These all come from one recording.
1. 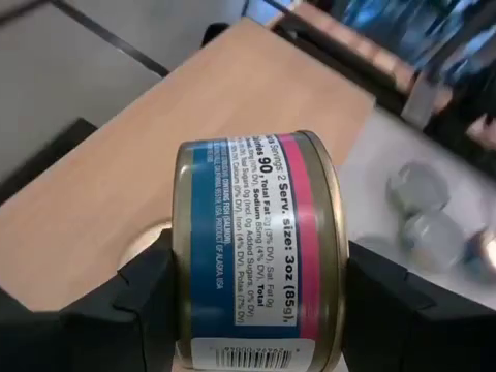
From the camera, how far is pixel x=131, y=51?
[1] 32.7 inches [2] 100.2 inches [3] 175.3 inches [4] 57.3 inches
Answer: 4
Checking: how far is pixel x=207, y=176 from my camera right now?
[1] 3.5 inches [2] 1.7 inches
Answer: 1
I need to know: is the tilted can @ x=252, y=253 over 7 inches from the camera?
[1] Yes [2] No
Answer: 2
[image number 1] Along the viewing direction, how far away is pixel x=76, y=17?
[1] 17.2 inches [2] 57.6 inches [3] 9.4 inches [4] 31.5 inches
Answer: 2
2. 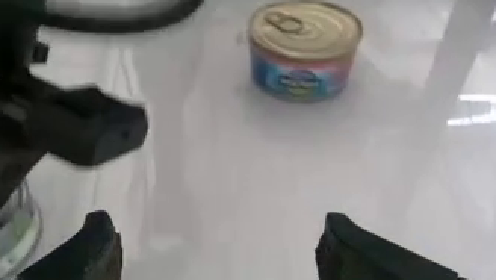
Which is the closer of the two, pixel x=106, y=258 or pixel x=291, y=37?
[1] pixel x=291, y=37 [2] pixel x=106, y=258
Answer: 2
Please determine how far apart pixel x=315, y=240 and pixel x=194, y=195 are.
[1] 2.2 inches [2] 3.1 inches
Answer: 2
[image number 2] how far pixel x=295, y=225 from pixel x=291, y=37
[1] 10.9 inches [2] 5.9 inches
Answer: 2
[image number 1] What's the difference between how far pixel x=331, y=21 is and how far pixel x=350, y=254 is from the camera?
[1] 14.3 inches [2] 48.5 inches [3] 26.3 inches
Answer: 3
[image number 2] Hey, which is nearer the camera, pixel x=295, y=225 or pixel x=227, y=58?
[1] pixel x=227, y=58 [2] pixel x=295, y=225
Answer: 2
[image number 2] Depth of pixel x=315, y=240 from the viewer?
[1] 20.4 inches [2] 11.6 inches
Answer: 2
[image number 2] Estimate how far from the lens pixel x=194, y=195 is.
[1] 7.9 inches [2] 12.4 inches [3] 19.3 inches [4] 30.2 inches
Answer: 2
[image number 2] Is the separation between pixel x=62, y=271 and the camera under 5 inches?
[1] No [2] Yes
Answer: 2
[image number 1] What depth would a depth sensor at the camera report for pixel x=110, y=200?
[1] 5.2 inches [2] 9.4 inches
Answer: 2
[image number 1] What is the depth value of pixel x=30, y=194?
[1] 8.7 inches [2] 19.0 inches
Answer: 1
